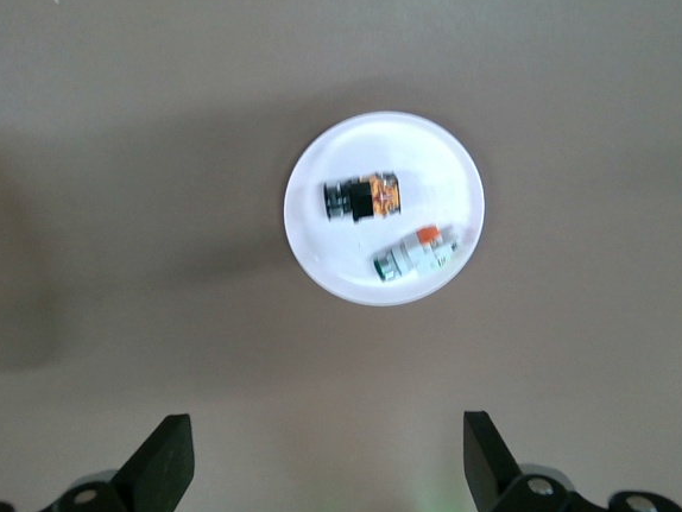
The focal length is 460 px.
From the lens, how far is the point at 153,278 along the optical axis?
0.469 meters

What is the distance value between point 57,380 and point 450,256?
1.476 ft

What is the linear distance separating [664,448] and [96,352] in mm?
685

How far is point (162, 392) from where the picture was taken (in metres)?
0.525

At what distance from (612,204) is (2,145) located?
568 millimetres

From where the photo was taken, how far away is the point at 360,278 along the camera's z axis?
0.460 metres

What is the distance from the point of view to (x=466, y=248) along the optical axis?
1.424ft

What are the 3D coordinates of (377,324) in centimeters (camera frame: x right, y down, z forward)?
(3.9, 7.3, 48.9)

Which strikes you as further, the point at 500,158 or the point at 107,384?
the point at 107,384

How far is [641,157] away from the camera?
1.364 feet

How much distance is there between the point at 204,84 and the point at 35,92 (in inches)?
5.74

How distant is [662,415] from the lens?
1.758 feet

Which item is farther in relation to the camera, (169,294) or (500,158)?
(169,294)

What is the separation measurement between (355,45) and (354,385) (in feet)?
1.149

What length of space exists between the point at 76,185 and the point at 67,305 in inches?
5.21

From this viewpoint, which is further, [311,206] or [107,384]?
[107,384]

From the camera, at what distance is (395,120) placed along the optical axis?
1.312 feet

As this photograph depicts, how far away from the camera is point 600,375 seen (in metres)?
0.513

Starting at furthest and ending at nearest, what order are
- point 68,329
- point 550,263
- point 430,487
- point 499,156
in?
point 430,487 → point 68,329 → point 550,263 → point 499,156

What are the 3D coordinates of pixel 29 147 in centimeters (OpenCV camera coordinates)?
(-28.0, -9.7, 41.9)

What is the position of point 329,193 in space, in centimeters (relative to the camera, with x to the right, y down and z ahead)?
(-1.0, -5.5, 40.6)

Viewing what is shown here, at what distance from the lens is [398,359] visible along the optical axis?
0.505 meters

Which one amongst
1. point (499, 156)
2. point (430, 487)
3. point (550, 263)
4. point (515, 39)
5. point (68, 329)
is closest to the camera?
point (515, 39)
